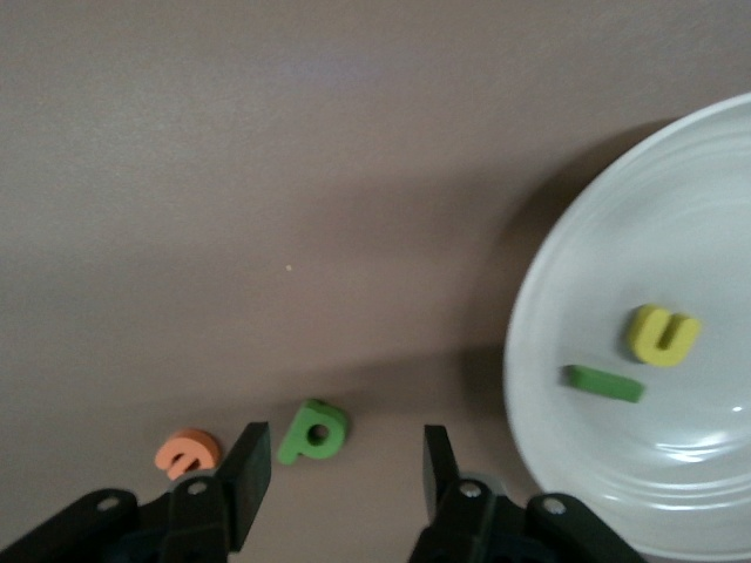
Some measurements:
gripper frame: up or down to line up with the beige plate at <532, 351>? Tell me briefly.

It's up in the gripper's frame.

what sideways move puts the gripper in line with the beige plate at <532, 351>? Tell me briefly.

Roughly 7.5cm to the right.

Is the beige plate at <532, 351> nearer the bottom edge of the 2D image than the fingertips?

No.

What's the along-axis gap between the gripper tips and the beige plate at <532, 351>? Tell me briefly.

Around 2.9cm forward.

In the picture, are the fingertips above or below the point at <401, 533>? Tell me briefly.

In the picture, the fingertips are above the point at <401, 533>.

